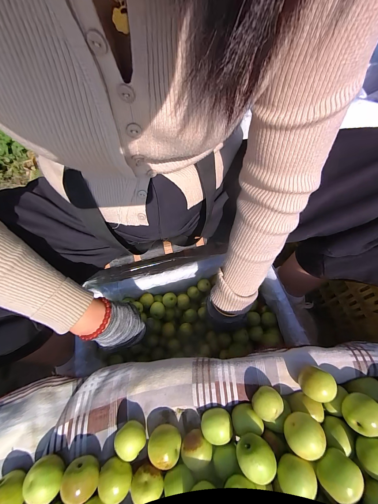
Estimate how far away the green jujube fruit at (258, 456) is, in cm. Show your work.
Edge pixels: (255, 434), (255, 484)
True span ≈ 4.6 cm
Span in the image = 484 − 434 = 50 px
Focal length ≈ 220 px
Depth = focal length × true span / span in the image = 220 × 4.6 / 50 = 20.2 cm
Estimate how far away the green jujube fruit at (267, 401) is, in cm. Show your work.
Edge pixels: (255, 391), (279, 416)
True span ≈ 3.5 cm
Span in the image = √((279 − 255)² + (416 − 391)²) = 35 px
Depth = focal length × true span / span in the image = 220 × 3.5 / 35 = 22.0 cm
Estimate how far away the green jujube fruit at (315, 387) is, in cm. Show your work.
Edge pixels: (298, 375), (336, 394)
True span ≈ 4.4 cm
Span in the image = √((336 − 298)² + (394 − 375)²) = 42 px
Depth = focal length × true span / span in the image = 220 × 4.4 / 42 = 23.0 cm
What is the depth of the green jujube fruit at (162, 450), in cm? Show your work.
Edge pixels: (164, 423), (164, 471)
True span ≈ 5.0 cm
Span in the image = 471 − 423 = 48 px
Depth = focal length × true span / span in the image = 220 × 5.0 / 48 = 22.9 cm
